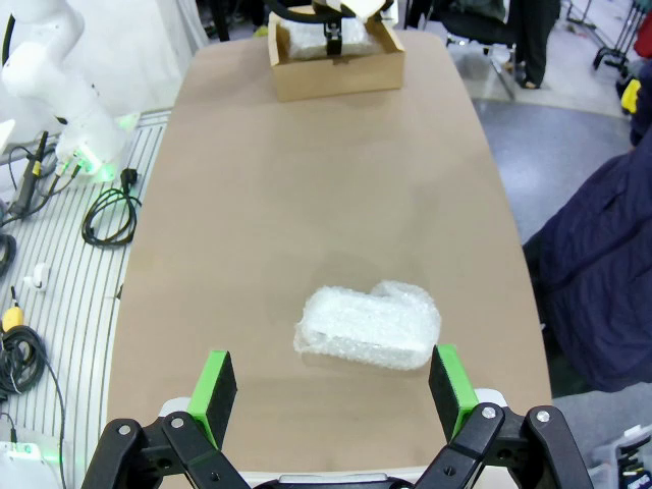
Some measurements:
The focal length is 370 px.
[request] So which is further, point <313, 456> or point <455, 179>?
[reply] Point <455, 179>.
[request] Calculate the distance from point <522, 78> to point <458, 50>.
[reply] 19.2 inches.
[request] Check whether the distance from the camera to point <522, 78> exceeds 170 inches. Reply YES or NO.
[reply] NO.
